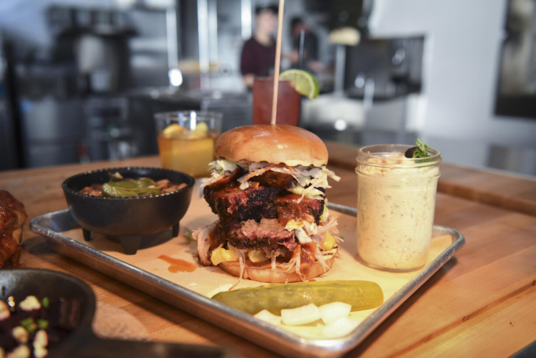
Width of the sandwich near [268, 205] please. (Unit: mm) Leave out the unit.
99

Planning a pinch grasp: is the mason jar narrower than the 110 millimetres finger gap?
yep

What's the overall length of the bottom bun? (Unit: mm) Leave out the unit.
94

How far does the mason jar extend at its longest? (Unit: mm) Leave out the unit.
104

